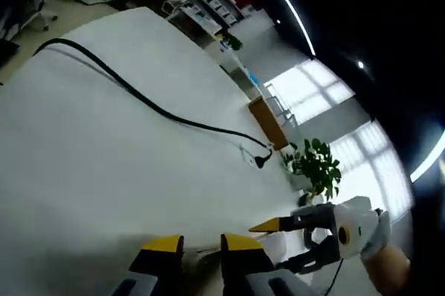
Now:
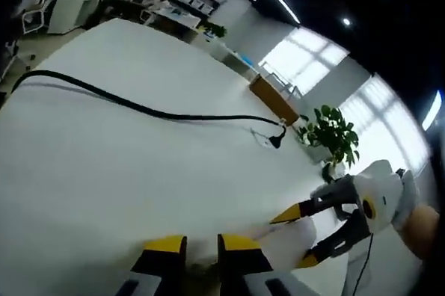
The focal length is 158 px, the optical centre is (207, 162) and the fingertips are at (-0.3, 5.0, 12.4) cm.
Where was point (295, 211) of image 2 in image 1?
[275, 224]
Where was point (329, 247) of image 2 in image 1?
[299, 264]
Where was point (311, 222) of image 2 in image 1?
[284, 240]
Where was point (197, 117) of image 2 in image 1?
[195, 124]
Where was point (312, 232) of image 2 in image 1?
[283, 248]
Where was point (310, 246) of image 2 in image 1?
[281, 260]
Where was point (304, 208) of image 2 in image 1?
[283, 223]
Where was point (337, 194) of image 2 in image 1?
[316, 217]
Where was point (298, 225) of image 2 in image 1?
[273, 239]
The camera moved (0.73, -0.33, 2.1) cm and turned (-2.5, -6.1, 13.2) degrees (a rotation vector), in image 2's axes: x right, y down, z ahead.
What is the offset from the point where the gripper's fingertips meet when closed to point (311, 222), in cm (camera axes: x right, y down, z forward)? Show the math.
Match in image 1: (284, 240)
Lens distortion: too large to triangulate
Estimated depth ≈ 22.4 cm
Right of the camera ≈ 18.8 cm
Down from the camera ≈ 10.7 cm
From the fingertips = (right, down, depth) - fingertips = (18.8, 10.7, 22.4) - (-0.3, 5.0, 12.4) = (19.1, 5.7, 10.0) cm
If I closed now, would that point be between the fingertips? no
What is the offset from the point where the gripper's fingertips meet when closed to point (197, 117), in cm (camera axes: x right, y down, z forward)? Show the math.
Match in image 1: (195, 124)
Lens distortion: small
Corrected for the turn = (195, 124) rotated by (2.5, 6.1, -13.2) degrees = (202, 119)
Disparity in x = 202 - 197 = 5 px, too small to triangulate
Estimated depth ≈ 22.1 cm
Right of the camera ≈ -1.4 cm
Down from the camera ≈ -6.5 cm
From the fingertips = (right, down, depth) - fingertips = (-1.4, -6.5, 22.1) - (-0.3, 5.0, 12.4) = (-1.1, -11.5, 9.7) cm
If I closed now, would that point be between the fingertips? no
